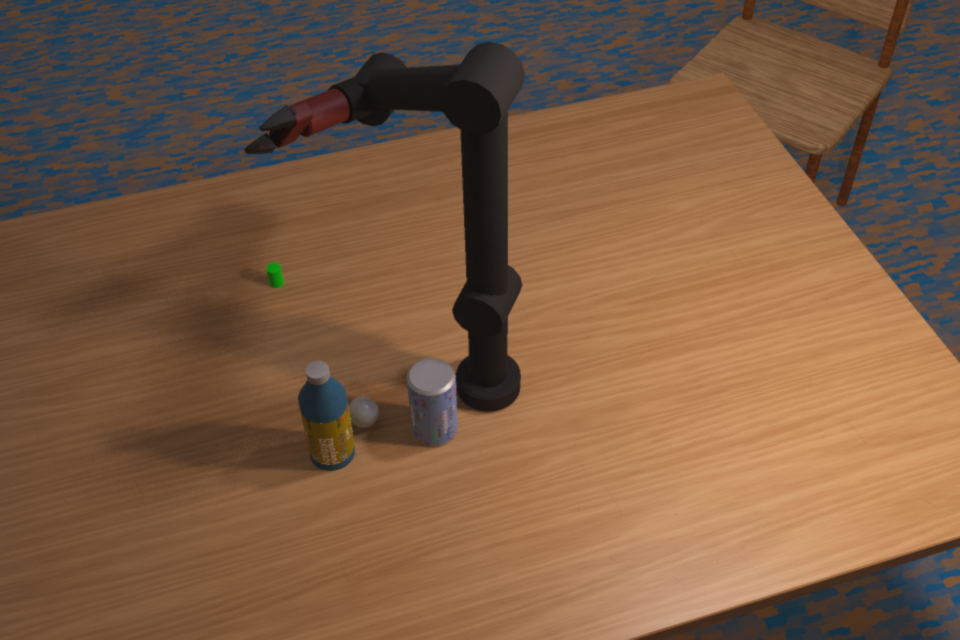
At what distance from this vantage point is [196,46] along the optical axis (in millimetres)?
3674

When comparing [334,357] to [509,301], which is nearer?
[509,301]

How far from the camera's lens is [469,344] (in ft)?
5.059

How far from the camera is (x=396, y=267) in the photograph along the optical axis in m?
1.800

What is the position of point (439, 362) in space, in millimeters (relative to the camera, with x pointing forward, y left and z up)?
(1500, 55, -58)

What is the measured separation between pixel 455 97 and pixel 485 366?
0.461 m

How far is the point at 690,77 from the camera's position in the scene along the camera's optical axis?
8.983 feet

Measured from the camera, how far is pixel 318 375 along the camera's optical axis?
4.624 ft

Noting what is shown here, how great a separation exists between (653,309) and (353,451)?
530 mm

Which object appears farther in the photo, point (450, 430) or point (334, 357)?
point (334, 357)

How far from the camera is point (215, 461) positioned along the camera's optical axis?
1541 millimetres

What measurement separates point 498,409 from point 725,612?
425mm

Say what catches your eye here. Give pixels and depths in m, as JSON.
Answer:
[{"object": "ball", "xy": [363, 412], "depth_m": 1.548}, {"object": "cylinder", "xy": [275, 275], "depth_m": 1.751}]

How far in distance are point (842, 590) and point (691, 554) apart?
1009 mm

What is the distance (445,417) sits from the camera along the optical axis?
151.1 cm

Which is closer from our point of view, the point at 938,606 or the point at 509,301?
the point at 509,301

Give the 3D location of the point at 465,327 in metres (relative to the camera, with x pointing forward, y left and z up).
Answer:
(1.483, 0.020, -0.010)

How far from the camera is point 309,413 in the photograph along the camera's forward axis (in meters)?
1.437
